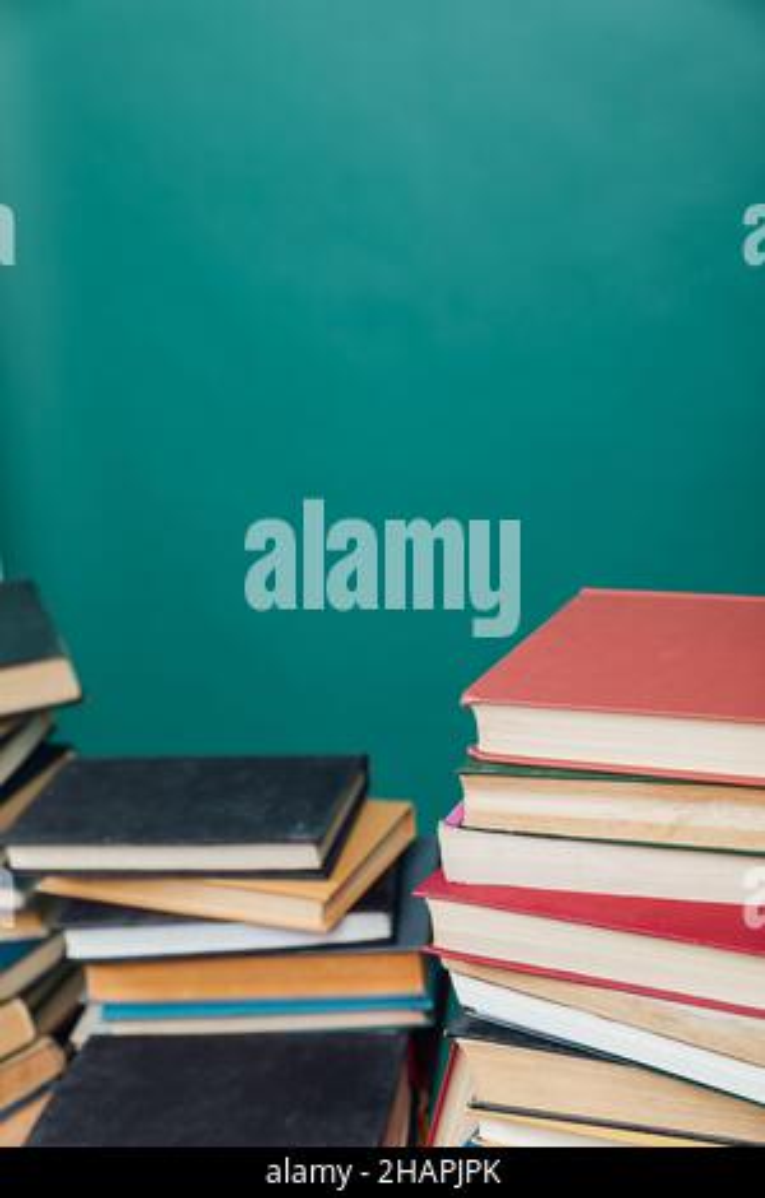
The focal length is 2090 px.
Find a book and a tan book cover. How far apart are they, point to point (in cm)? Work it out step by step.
Book: at (233, 1092), depth: about 115.7 cm
Tan book cover: at (266, 893), depth: about 120.5 cm
Difference in the image plane: about 10.5 cm
Depth difference = 120.5 - 115.7 = 4.8 cm
Straight-line distance = sqrt(difference in the image plane^2 + depth difference^2) = sqrt(10.5^2 + 4.8^2) = 11.5 cm
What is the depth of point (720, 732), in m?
0.980
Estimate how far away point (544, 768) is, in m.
1.014
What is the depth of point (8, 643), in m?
1.318
